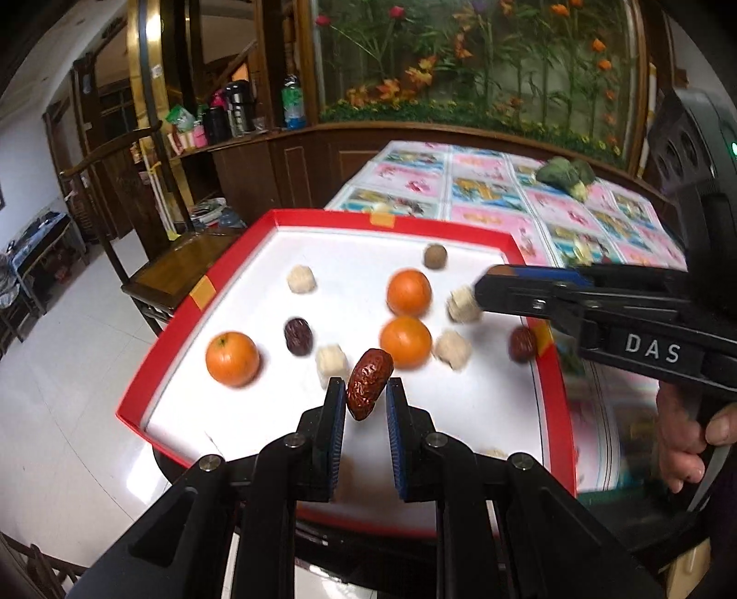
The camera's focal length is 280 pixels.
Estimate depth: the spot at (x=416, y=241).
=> 28.5 cm
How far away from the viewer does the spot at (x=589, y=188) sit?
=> 47.9 cm
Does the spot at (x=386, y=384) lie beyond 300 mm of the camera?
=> No
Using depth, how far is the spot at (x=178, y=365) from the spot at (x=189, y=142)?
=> 184.8 cm
